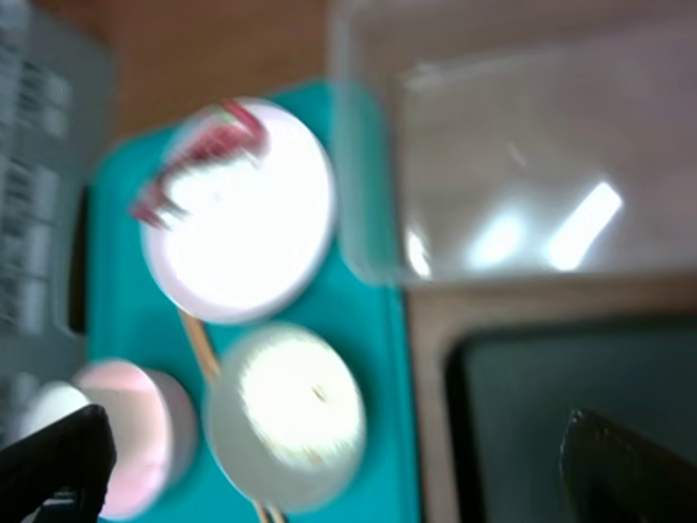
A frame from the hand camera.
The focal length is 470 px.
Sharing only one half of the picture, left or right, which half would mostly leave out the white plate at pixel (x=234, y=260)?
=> Right
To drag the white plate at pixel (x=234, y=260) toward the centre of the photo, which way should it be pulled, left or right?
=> Right
